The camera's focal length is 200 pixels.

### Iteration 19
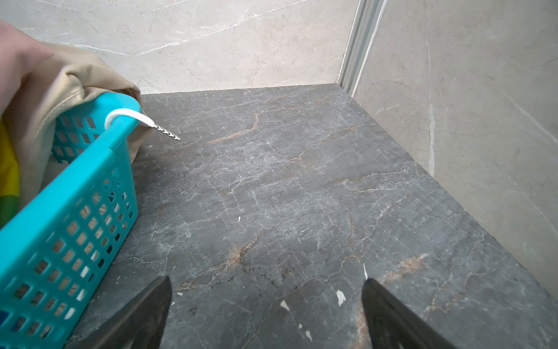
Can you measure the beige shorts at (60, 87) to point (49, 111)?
That's roughly 17 mm.


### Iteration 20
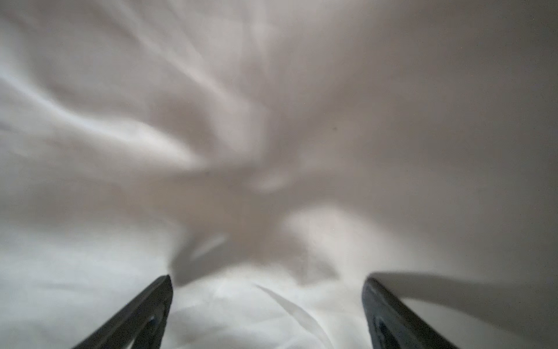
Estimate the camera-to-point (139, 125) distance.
Roughly 78 mm.

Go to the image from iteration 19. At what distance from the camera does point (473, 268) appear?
It's 183 mm away.

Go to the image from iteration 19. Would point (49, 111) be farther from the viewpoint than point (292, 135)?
Nope.

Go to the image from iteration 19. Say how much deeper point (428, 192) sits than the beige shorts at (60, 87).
Roughly 104 mm farther from the camera.

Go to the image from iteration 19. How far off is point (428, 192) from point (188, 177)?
Roughly 297 mm.

